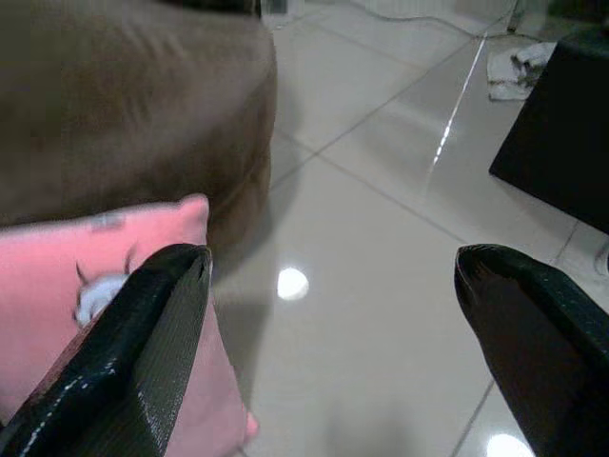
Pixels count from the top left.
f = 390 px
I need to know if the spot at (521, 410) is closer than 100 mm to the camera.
Yep.
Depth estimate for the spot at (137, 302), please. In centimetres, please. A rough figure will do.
7 cm.
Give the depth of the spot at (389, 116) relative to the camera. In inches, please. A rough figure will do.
41 in.
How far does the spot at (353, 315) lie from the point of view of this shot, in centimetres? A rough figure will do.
67 cm.
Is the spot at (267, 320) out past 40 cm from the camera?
Yep.
